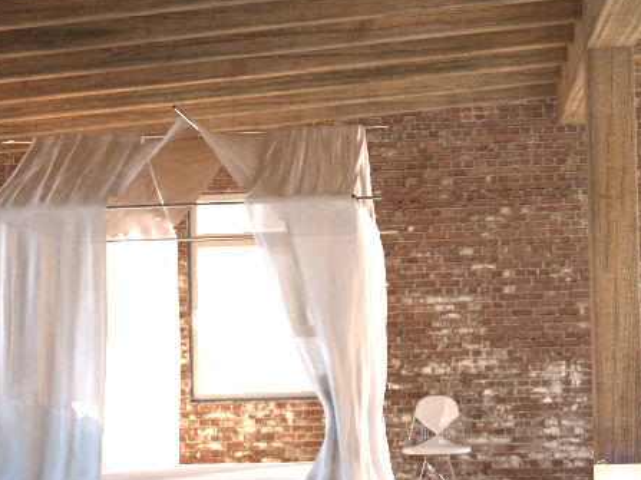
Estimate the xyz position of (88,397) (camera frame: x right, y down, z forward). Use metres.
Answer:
(-1.33, 0.91, 7.25)

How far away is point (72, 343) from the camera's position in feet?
24.1

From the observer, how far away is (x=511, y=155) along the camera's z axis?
1069 cm

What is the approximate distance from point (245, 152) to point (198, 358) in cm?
347

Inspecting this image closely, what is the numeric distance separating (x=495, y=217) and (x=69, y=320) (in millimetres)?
4462

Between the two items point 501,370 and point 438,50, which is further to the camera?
point 501,370

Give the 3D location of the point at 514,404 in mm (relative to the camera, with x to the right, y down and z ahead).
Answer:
(1628, 1380, 10480)

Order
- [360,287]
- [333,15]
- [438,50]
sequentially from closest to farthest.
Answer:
[360,287], [333,15], [438,50]

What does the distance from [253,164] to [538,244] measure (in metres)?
3.64

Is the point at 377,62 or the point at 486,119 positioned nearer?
the point at 377,62

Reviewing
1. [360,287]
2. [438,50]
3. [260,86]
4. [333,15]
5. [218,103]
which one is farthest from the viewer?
[218,103]

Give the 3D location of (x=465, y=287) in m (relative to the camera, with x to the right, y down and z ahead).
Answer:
(1.22, 0.40, 10.63)

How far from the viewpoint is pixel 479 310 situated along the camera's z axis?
10.6 metres

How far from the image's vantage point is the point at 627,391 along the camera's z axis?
7827mm

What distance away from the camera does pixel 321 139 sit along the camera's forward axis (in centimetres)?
803

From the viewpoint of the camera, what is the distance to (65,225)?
740 centimetres

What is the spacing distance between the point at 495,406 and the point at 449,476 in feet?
2.31

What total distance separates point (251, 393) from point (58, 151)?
3.45 m

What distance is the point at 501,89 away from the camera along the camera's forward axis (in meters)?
10.7

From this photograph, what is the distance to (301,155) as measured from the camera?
7.83 metres

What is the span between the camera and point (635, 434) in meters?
7.79

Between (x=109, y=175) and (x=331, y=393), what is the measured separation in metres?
1.96

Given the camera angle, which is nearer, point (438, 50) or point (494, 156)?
point (438, 50)
